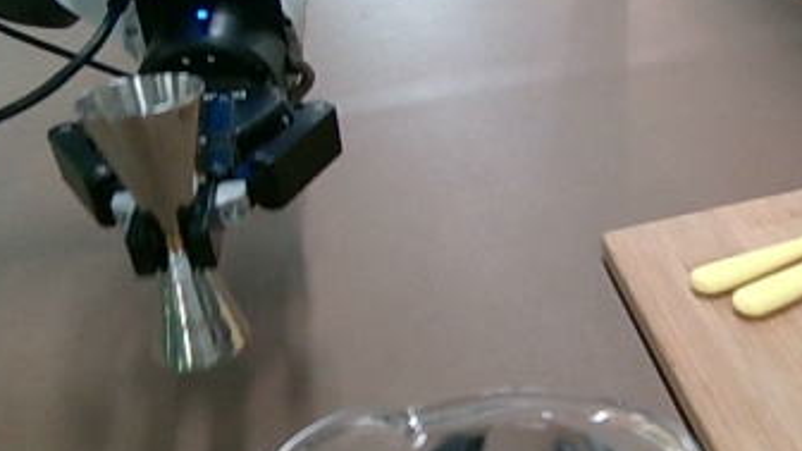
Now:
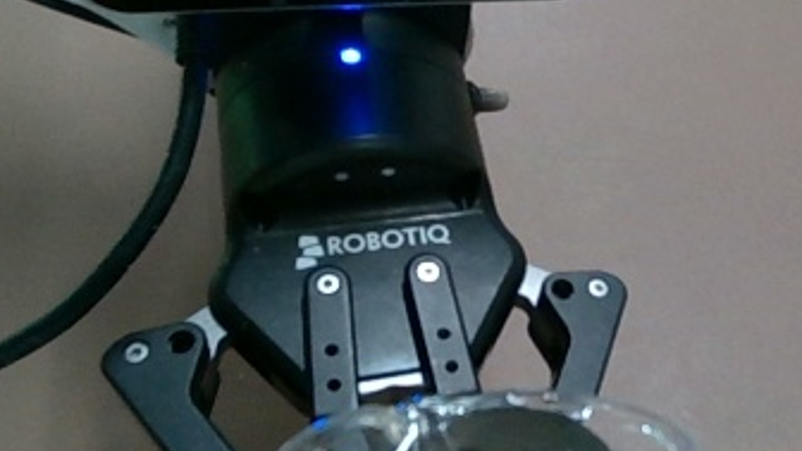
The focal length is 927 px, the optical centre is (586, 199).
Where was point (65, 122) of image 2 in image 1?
out of view
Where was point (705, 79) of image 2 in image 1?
[485, 272]
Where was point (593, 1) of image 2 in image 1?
[411, 228]
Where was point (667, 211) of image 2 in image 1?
[431, 364]
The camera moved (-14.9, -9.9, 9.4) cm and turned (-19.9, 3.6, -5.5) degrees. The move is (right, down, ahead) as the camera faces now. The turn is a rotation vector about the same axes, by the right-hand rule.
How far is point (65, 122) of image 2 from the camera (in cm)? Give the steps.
Match in image 1: out of view, so can't triangulate
Depth ≈ 41.5 cm
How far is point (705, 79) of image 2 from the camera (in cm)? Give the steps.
Match in image 1: (485, 272)
Lens distortion: small
With the camera's turn undone = (485, 272) rotated by (19.9, -3.6, 5.5) degrees = (430, -70)
Disparity in x = 430 - 705 = -275 px
Pixels from centre = 430 - 586 = -156 px
Depth = (focal length * move right - pixels from centre * move ahead) / disparity = (927 * (-14.9) - (-156) * 9.4) / (-275) = (-13812.3 - (-1466.4)) / (-275) = -12345.9 / (-275) = 44.9 cm
